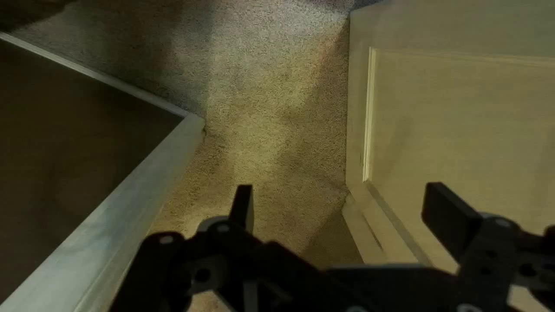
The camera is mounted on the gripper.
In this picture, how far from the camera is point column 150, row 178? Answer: It's about 627 millimeters away.
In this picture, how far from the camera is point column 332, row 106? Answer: It's about 1142 millimeters away.
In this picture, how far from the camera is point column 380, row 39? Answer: It's about 795 millimeters away.
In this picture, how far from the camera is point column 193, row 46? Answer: It's about 1042 millimeters away.
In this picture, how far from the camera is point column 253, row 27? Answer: It's about 1028 millimeters away.
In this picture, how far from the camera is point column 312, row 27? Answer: It's about 1038 millimeters away.
